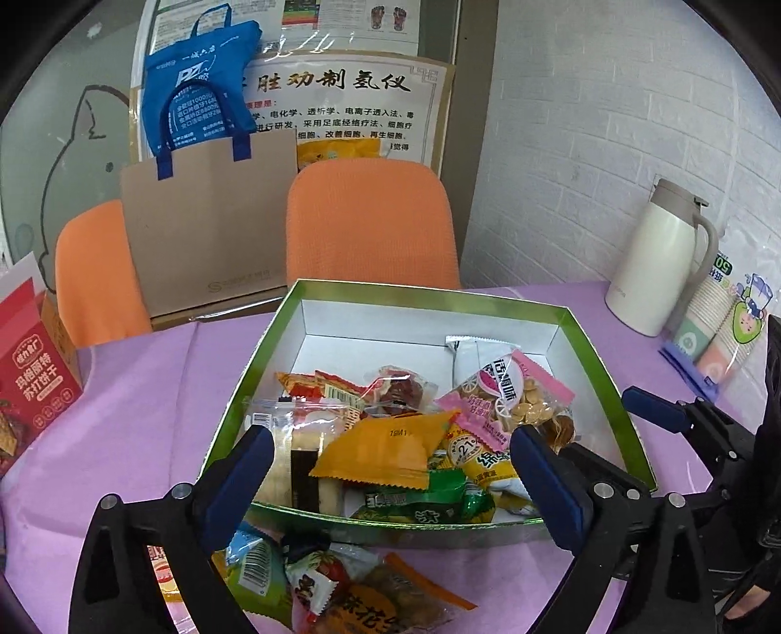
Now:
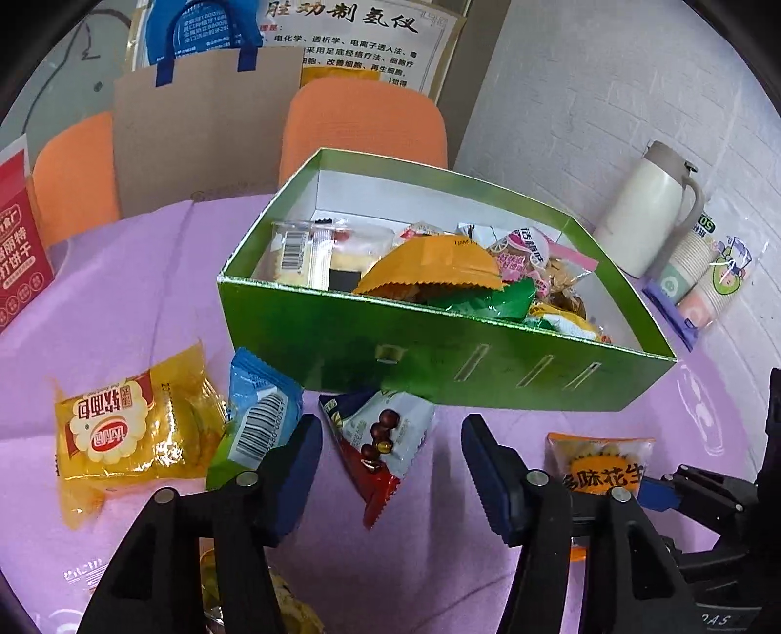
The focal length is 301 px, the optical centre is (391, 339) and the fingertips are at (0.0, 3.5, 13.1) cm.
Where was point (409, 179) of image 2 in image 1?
[393, 303]
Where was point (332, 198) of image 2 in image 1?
[320, 324]
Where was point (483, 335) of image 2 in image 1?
[407, 533]
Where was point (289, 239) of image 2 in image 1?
[257, 421]
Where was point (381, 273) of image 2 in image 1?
[326, 463]
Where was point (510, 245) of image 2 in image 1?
[479, 385]
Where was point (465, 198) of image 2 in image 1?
[452, 312]
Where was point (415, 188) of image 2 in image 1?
[400, 310]
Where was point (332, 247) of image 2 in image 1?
[292, 429]
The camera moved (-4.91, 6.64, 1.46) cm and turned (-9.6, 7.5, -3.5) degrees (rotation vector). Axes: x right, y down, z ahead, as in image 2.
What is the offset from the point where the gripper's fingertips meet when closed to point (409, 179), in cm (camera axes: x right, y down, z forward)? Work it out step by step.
Match in image 1: (393, 303)
Lens distortion: too large to triangulate
Estimated depth ~ 24.9 cm
Right of the camera ~ 1.7 cm
Down from the camera ~ -14.7 cm
Offset = (right, down, depth) - fingertips = (1.7, -14.7, 24.9) - (0.0, 3.5, 13.1) = (1.7, -18.2, 11.8) cm
Would closing now pinch that exact spot? no
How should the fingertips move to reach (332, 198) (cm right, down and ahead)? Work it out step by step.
Match in image 1: (320, 324)
Lens distortion: too large to triangulate
Estimated depth ~ 26.1 cm
Right of the camera ~ -5.7 cm
Down from the camera ~ -13.5 cm
Offset = (right, down, depth) - fingertips = (-5.7, -13.5, 26.1) - (0.0, 3.5, 13.1) = (-5.7, -17.0, 13.0) cm
Would closing now pinch that exact spot? no
